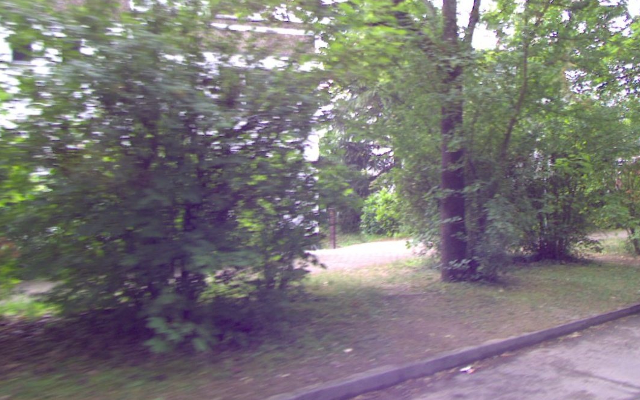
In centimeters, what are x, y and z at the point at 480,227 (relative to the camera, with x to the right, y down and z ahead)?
(220, 36, 822)

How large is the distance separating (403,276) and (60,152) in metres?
5.04

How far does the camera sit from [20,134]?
4693mm

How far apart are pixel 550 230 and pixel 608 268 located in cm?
124

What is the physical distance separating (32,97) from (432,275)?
5505 mm

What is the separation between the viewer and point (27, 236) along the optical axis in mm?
5076

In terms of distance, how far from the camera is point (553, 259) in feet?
34.8

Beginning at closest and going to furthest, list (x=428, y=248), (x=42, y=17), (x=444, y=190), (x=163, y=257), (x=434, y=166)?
(x=42, y=17)
(x=163, y=257)
(x=444, y=190)
(x=434, y=166)
(x=428, y=248)

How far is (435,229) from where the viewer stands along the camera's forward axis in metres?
8.57

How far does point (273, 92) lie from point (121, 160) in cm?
136

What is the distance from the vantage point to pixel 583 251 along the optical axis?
491 inches

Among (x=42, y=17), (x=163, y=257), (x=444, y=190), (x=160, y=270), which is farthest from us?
(x=444, y=190)

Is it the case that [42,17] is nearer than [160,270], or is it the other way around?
[42,17]

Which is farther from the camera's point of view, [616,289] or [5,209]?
[616,289]

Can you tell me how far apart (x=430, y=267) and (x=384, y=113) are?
2500 mm

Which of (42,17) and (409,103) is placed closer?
(42,17)

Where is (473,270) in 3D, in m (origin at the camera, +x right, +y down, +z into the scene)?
(2.07, 0.91, 8.12)

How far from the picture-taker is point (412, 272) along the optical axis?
354 inches

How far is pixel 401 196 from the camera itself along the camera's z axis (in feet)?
34.5

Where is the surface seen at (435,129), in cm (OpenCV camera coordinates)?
(168, -98, 868)

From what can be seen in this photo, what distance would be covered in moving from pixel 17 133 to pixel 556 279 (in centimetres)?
682

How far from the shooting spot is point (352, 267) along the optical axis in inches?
408

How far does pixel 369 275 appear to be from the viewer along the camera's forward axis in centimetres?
912
